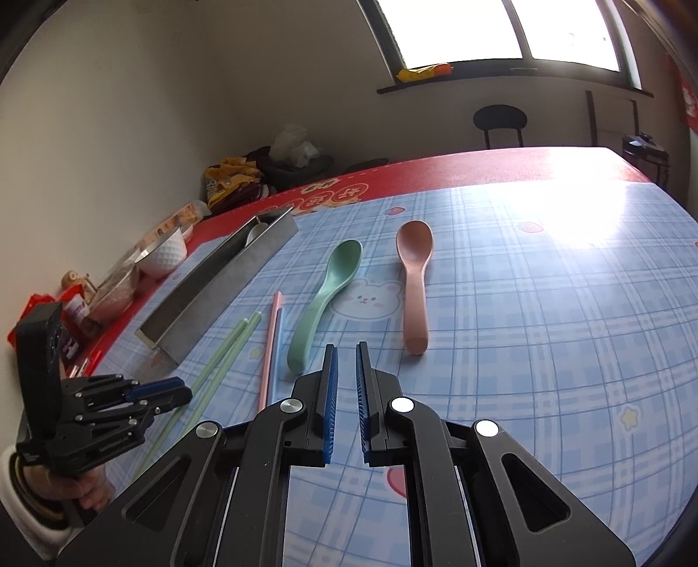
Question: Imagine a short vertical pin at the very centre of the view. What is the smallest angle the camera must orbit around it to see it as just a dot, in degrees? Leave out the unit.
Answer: 55

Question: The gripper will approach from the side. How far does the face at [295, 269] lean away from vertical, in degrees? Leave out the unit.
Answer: 90

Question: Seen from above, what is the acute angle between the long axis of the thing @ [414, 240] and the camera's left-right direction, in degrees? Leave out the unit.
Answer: 75

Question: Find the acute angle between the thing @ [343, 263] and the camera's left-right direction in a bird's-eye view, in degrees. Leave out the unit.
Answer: 68

